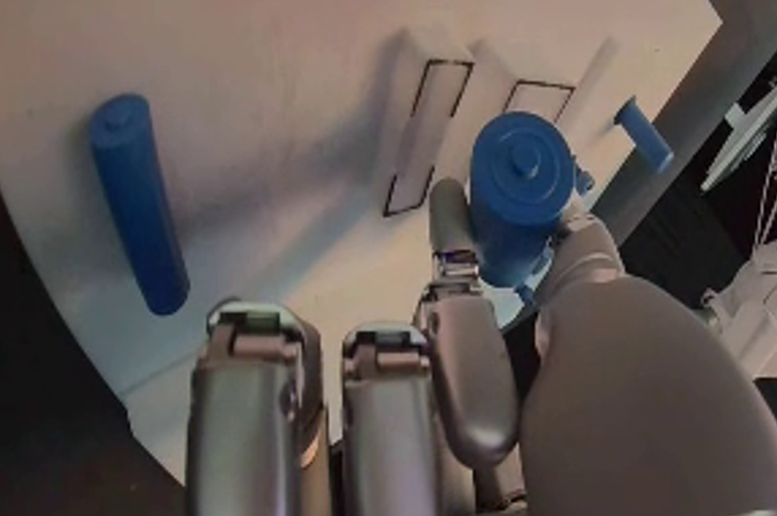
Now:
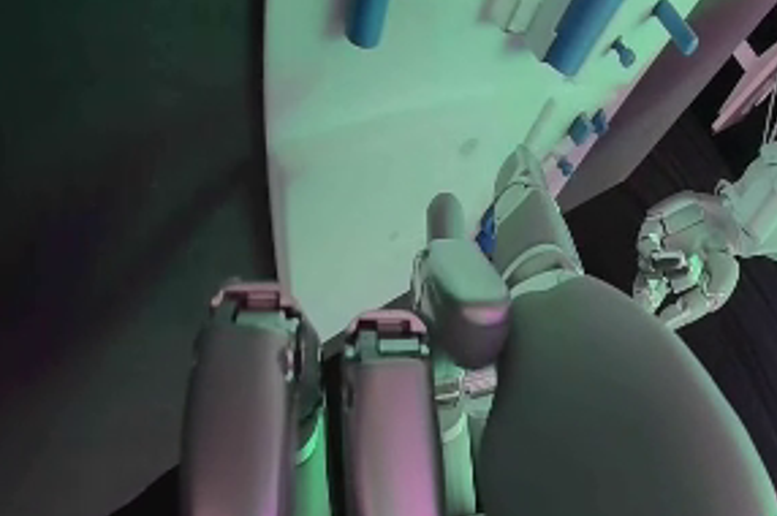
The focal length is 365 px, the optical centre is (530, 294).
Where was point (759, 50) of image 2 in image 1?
[747, 107]
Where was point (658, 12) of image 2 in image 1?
[622, 118]
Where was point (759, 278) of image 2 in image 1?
hidden
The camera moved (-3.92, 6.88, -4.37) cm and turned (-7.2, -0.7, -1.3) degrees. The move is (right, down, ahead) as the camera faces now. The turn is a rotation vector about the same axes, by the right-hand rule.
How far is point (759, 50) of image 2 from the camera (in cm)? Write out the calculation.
Same point in image 1: (747, 107)
Lens distortion: too large to triangulate
Estimated depth ≈ 130.6 cm
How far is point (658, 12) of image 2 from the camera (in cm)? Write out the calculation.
Same point in image 1: (622, 118)
Lens distortion: too large to triangulate
Estimated depth ≈ 25.9 cm
